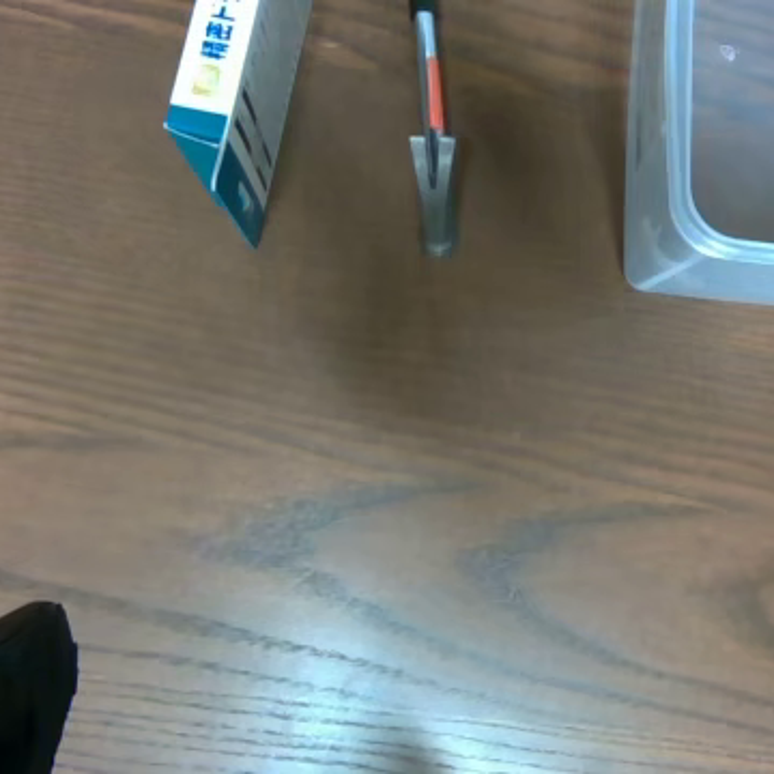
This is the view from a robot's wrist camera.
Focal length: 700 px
What vertical correction in the tool frame aligns the tool tip with the blue-and-white box seen at 244,44?
up 73 mm
How far must I translate sideways so my jaws align with the blue-and-white box seen at 244,44?
left 73 mm
If the gripper moves 90 mm in the direction it points, is it still short of the blue-and-white box seen at 244,44, or not? (Y/N)
Y
